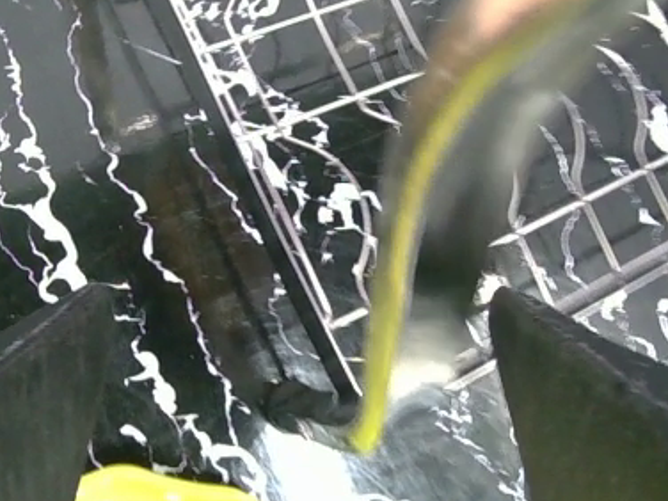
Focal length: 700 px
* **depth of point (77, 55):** 31 centimeters
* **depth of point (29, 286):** 29 centimeters
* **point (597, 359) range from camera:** 10 centimeters
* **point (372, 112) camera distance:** 35 centimeters
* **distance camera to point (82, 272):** 30 centimeters
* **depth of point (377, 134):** 35 centimeters
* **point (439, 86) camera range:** 7 centimeters
